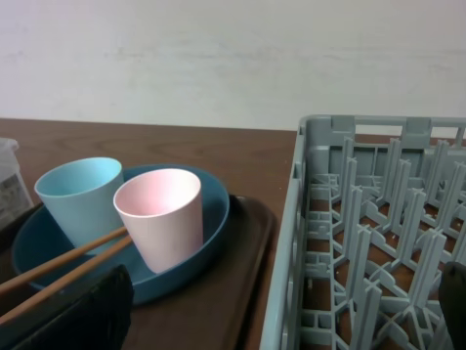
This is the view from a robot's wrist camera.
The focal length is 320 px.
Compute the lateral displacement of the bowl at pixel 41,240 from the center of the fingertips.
23 cm to the left.
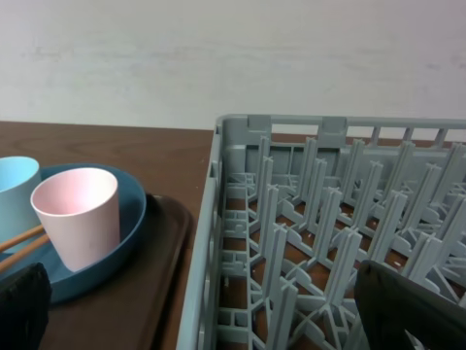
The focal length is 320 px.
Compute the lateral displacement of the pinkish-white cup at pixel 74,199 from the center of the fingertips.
12 cm to the left.
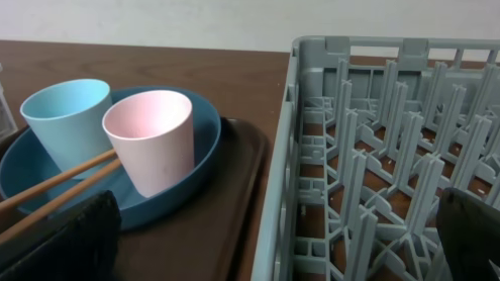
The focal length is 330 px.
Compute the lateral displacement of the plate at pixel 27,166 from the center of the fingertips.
23 cm to the left.
